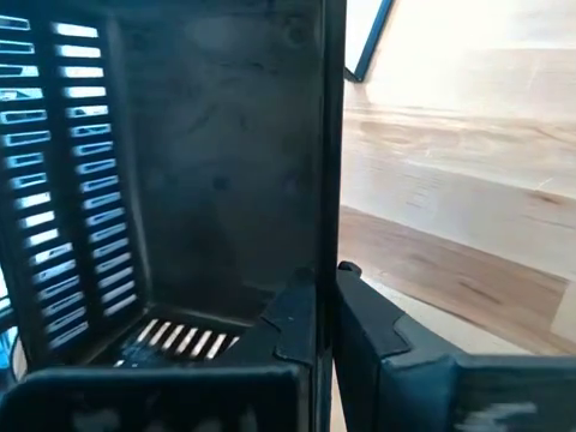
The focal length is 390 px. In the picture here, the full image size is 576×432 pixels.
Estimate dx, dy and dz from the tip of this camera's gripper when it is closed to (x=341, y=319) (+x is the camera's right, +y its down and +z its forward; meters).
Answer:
(0.002, 0.003, -0.028)

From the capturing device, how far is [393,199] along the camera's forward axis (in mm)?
286

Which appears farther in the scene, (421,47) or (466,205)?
(421,47)

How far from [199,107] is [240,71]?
0.026 m

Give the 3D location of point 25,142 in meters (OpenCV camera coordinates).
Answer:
(-0.108, -0.030, 0.158)

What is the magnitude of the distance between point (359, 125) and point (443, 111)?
6.7 cm

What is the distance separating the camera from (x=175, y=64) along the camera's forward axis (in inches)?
6.98

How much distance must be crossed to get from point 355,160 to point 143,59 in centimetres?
18.3

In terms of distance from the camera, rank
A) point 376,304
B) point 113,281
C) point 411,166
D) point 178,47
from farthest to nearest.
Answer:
point 411,166 → point 113,281 → point 178,47 → point 376,304

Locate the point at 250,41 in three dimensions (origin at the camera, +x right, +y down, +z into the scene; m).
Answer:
(-0.016, -0.074, 0.164)

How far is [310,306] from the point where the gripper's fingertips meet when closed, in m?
0.030

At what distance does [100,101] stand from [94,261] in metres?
0.077

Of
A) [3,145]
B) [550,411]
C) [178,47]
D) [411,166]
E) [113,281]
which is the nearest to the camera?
[550,411]

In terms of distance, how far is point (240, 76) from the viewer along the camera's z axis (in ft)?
0.558

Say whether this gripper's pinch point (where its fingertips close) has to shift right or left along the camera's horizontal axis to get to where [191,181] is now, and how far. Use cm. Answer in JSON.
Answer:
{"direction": "left", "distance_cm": 5.7}

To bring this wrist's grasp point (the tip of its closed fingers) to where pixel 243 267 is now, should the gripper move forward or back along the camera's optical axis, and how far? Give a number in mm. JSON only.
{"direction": "forward", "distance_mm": 88}

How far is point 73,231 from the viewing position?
0.176 meters

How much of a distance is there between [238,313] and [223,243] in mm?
39

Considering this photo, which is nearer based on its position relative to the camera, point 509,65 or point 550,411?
point 550,411

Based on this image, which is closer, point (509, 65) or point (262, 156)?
point (262, 156)

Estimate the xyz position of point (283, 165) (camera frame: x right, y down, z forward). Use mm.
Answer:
(-2, -23, 176)

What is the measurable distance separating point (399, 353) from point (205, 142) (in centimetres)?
14.6

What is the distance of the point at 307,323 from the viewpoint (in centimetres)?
7.2

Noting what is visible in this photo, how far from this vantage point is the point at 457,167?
0.263m

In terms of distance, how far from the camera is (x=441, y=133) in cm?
27.7

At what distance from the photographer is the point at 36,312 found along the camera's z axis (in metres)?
0.162

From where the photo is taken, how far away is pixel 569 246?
214 millimetres
